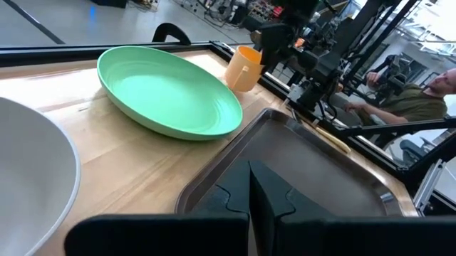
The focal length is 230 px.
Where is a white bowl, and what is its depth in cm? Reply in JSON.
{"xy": [40, 168], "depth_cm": 19.6}
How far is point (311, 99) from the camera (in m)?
0.705
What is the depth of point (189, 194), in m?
0.258
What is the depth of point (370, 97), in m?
1.901
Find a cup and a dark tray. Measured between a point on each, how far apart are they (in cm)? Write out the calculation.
Cup: pixel (243, 73), depth ≈ 52.7 cm
Dark tray: pixel (331, 180), depth ≈ 48.5 cm
Difference across the image ≈ 29.9 cm
Depth difference = 52.7 - 48.5 = 4.2 cm
Total distance = √(difference across the image² + depth difference²) = √(29.9² + 4.2²) = 30.2 cm
